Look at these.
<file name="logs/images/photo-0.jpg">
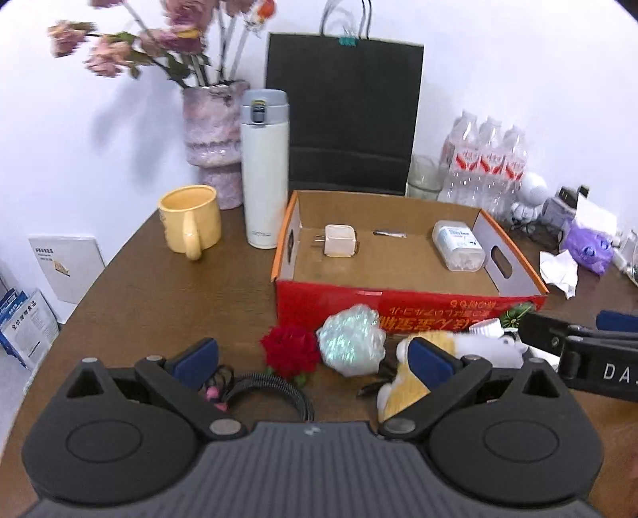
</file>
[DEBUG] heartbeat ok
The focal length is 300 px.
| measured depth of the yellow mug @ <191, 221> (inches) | 15.2 |
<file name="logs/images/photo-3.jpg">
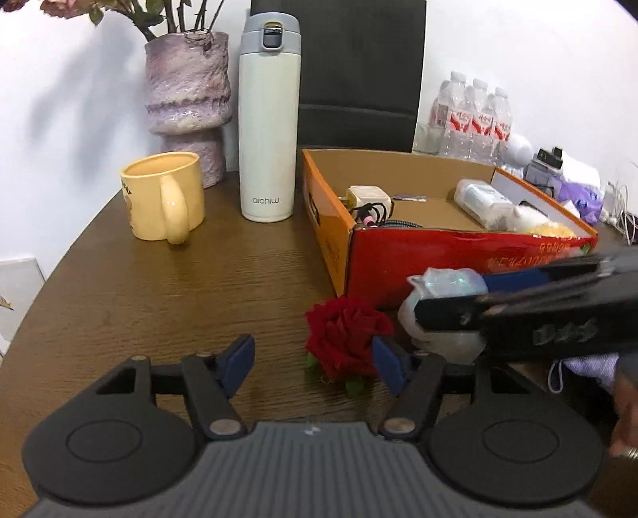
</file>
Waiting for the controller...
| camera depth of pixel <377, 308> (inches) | 8.8 |
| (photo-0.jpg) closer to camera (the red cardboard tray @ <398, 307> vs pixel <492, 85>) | red cardboard tray @ <398, 307> |
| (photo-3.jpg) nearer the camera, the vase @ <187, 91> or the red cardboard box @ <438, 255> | red cardboard box |
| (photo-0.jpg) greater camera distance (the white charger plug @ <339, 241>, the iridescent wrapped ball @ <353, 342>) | white charger plug |
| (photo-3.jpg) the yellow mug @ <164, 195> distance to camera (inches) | 9.7 |
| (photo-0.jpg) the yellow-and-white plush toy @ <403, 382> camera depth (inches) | 8.9 |
